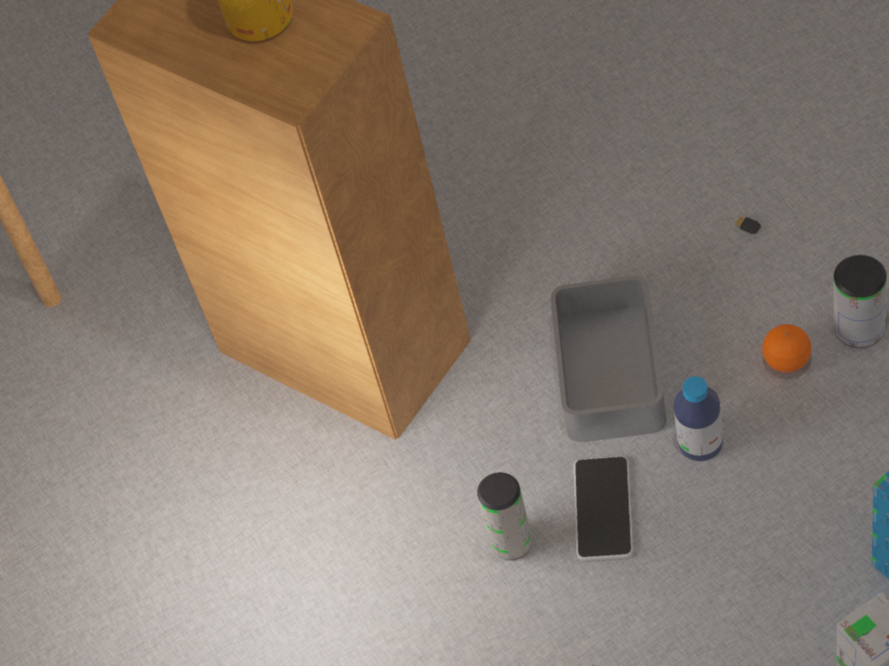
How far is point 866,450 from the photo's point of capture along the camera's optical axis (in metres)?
2.852

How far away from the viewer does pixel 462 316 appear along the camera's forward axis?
2979 millimetres

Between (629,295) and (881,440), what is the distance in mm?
384

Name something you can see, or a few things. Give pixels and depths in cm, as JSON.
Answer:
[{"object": "can", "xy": [504, 515], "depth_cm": 274.3}, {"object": "bin", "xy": [607, 359], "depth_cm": 298.1}]

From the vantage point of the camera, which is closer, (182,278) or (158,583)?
(158,583)

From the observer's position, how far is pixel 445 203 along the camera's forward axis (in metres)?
3.167

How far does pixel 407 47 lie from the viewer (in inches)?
131.45

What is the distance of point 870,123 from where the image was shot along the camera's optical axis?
3137 millimetres

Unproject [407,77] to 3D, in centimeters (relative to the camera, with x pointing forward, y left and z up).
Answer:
(330.7, 5.3, 37.3)

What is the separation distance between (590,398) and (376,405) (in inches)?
11.05

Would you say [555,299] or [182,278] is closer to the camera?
[555,299]

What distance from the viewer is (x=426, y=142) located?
323.4cm

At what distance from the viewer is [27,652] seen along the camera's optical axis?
286.7cm

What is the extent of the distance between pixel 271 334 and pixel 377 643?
425mm

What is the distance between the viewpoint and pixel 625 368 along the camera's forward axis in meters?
2.969

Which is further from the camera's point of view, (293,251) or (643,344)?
(643,344)

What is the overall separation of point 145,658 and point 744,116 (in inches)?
43.99

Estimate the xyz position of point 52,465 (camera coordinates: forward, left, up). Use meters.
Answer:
(3.019, 0.521, -0.177)
